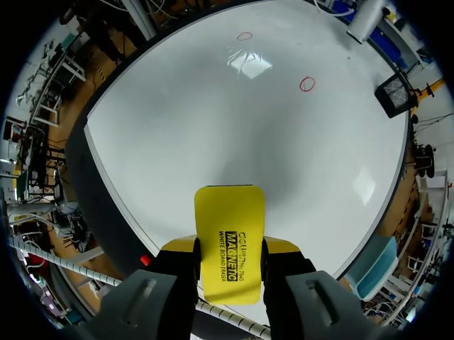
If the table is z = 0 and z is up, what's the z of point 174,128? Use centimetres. Its height is 0.0 cm.
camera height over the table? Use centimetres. It's 18.2 cm up.
